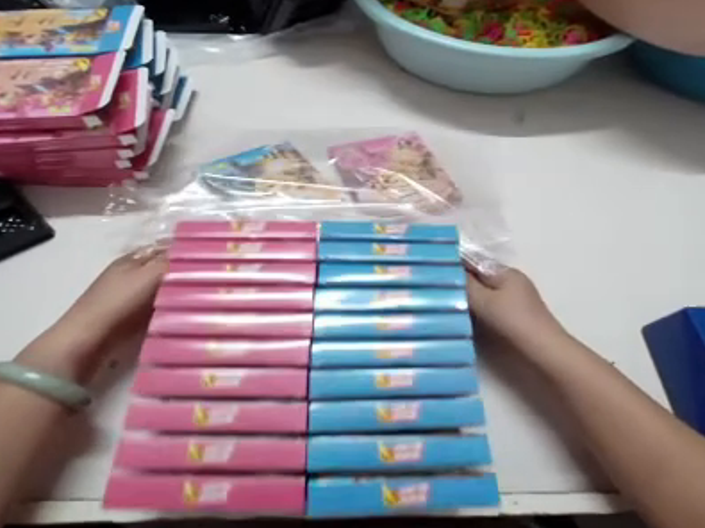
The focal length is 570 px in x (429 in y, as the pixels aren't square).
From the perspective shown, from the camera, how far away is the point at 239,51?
633 millimetres

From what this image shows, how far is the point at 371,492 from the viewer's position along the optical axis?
31.1 cm

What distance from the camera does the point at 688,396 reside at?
0.431 metres

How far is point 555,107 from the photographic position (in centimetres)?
61.9

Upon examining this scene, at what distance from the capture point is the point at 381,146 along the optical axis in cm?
55.0

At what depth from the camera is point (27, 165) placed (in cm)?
48.9

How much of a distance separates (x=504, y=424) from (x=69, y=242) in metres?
0.414

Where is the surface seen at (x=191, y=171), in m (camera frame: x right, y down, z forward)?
(-0.156, -0.121, 0.541)

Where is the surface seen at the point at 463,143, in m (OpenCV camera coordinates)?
(0.120, -0.173, 0.591)

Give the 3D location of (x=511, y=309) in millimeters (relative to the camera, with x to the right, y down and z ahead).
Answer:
(114, 40, 414)

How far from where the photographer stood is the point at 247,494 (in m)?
0.307

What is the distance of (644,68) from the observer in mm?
627

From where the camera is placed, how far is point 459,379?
0.345 m
